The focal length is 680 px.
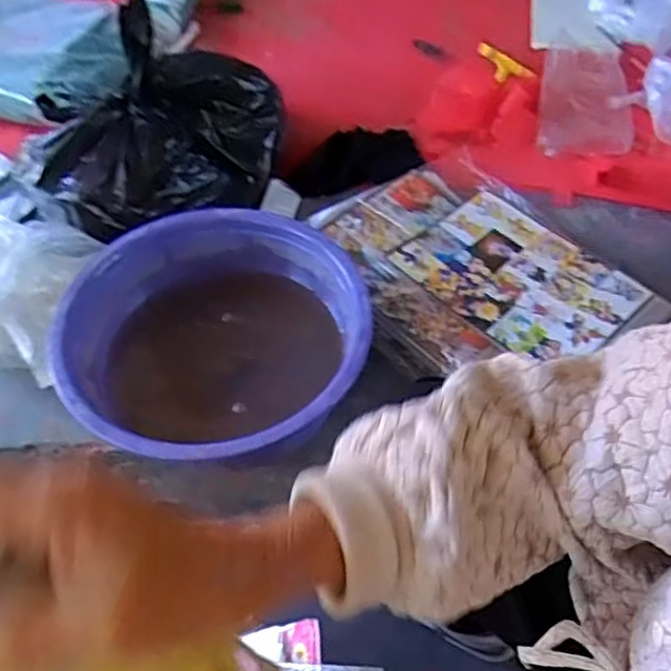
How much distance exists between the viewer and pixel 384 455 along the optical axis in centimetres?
29.5

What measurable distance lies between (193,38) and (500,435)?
38.09 inches

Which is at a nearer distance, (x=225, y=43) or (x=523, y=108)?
(x=523, y=108)

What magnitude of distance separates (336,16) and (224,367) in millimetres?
712

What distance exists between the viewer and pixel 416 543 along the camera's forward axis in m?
0.279

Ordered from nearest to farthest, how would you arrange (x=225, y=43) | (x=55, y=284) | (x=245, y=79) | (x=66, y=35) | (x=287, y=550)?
1. (x=287, y=550)
2. (x=55, y=284)
3. (x=245, y=79)
4. (x=66, y=35)
5. (x=225, y=43)

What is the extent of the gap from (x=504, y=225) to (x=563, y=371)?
539 millimetres

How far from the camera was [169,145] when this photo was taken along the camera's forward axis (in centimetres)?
82.6

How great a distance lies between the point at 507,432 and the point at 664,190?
731mm

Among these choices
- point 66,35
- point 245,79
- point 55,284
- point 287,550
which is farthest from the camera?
point 66,35

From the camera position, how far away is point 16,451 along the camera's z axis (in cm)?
73.5

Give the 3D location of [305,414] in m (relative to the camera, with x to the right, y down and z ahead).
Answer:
(-0.025, 0.070, 0.599)

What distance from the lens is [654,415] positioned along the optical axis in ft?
0.882

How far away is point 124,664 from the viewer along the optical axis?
224 millimetres

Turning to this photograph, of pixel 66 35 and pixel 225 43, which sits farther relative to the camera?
pixel 225 43

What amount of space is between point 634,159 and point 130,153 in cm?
63.2

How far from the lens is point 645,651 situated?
0.874ft

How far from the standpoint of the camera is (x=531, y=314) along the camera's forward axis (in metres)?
0.741

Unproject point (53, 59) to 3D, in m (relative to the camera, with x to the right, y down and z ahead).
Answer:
(-0.350, -0.343, 0.981)

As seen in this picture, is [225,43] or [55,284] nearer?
[55,284]

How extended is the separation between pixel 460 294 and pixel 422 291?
0.043 metres

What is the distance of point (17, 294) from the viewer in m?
0.717

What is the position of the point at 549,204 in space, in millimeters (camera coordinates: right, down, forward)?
(281, -169, 889)
